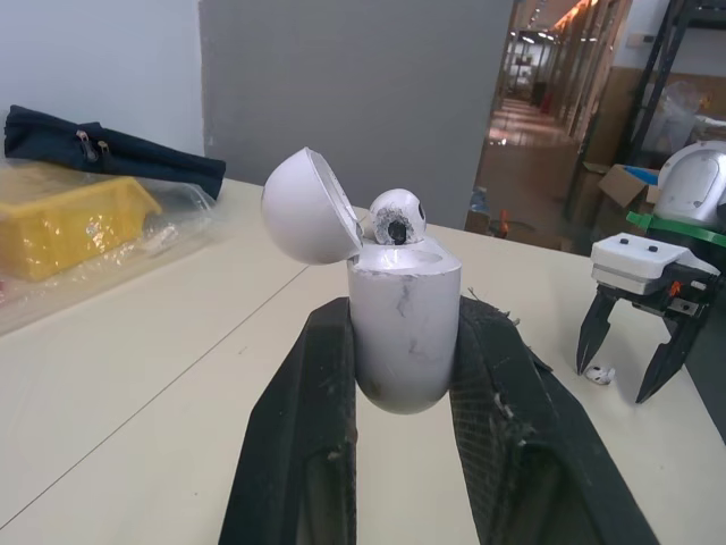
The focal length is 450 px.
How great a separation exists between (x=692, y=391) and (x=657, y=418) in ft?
0.189

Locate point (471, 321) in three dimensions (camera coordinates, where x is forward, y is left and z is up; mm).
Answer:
(79, -18, -8)

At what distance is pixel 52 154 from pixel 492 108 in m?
0.626

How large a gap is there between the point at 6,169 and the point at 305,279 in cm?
38.1

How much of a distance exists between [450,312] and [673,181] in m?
0.350

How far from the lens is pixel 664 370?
31.2 centimetres

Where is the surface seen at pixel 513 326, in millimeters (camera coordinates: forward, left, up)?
(77, -25, -9)

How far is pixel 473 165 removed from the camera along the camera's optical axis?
776 millimetres

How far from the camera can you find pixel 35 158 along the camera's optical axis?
0.511 meters

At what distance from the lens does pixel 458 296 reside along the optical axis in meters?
0.079

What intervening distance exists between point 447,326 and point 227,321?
341 mm

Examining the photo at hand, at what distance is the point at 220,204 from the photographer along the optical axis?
2.207 ft

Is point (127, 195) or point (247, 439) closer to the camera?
point (247, 439)

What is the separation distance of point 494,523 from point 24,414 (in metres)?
0.317

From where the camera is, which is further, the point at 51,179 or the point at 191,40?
the point at 191,40

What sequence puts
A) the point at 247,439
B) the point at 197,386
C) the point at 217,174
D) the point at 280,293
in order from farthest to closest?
the point at 217,174 → the point at 280,293 → the point at 197,386 → the point at 247,439

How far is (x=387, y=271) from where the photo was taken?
7.4cm

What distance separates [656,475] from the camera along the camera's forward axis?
0.907ft

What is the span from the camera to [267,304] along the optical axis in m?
0.420

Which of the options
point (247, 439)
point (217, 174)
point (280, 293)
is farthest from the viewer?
point (217, 174)

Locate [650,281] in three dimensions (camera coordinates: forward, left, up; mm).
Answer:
(291, -184, -4)

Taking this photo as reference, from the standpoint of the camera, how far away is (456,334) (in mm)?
80

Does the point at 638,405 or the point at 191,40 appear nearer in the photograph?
the point at 638,405
